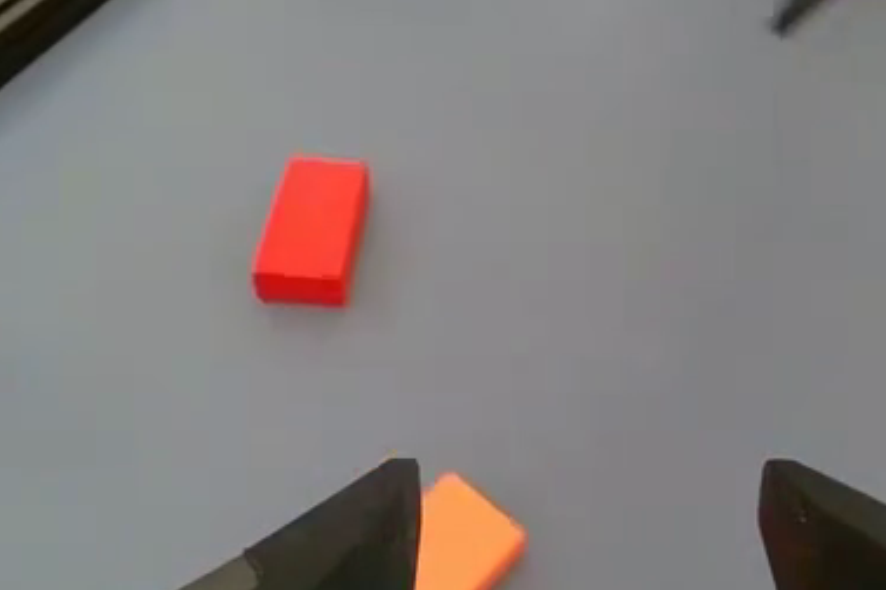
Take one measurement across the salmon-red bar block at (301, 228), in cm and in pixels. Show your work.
Physical span ≈ 3.3 cm
Edge pixels: (268, 221), (357, 242)
Apparent span = √((357 − 268)² + (242 − 221)²) = 91 px
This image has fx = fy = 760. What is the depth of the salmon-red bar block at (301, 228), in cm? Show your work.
Depth = focal length × physical span ÷ apparent span = 760 × 3.3 ÷ 91 = 27.6 cm
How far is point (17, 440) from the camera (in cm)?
22.7
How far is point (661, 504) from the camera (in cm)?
23.3
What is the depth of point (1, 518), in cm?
21.2
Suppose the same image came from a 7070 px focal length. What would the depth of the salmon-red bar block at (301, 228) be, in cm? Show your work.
Depth = focal length × physical span ÷ apparent span = 7070 × 3.3 ÷ 91 = 256.4 cm
